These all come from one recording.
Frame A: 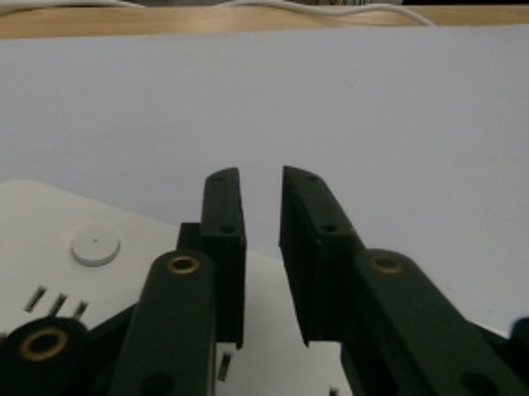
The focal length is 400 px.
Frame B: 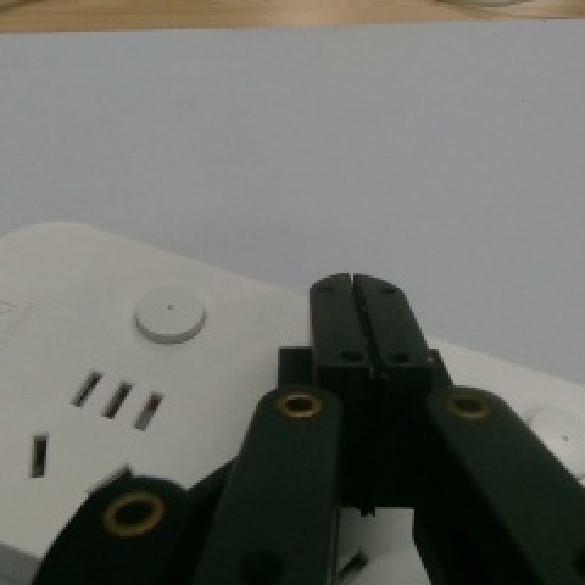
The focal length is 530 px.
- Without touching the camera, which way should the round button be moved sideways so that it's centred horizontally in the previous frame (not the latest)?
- right
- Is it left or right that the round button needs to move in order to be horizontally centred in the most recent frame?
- right
